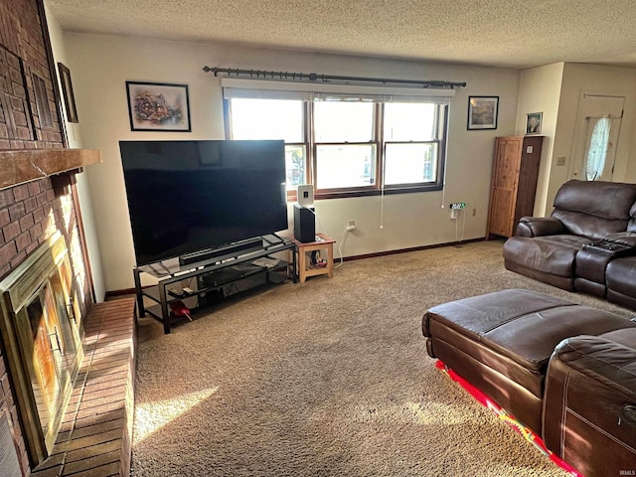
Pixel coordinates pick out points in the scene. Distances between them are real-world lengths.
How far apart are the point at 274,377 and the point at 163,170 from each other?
1.67 m

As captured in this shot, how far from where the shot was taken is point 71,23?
2.75 meters

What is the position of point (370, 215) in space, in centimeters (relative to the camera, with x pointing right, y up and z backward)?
(62, 28, -442)

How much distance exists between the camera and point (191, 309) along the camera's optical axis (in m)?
3.09

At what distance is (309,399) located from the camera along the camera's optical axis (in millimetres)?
2014

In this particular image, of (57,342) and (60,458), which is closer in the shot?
(60,458)

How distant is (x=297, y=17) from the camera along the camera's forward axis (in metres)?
2.67

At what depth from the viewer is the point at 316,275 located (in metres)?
3.90

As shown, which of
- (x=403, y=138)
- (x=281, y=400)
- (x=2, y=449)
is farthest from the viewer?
(x=403, y=138)

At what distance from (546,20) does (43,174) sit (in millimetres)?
3416

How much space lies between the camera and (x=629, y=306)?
9.69ft

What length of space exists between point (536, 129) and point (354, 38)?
2.91 meters

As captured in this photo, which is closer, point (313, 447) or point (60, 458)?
point (60, 458)

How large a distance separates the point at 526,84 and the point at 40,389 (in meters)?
5.64

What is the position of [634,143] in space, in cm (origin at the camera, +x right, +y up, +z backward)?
(430, 129, -501)

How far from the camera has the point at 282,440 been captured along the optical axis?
1.73 meters

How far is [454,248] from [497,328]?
122 inches

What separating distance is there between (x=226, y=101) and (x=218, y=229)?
1.27m

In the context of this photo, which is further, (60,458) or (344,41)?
(344,41)

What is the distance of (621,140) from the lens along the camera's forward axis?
16.2 ft

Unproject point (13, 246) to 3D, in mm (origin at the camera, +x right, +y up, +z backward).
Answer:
(-1146, -32, -1389)

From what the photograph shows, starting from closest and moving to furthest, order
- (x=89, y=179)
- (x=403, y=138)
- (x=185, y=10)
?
1. (x=185, y=10)
2. (x=89, y=179)
3. (x=403, y=138)

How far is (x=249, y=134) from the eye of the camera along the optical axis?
369 centimetres
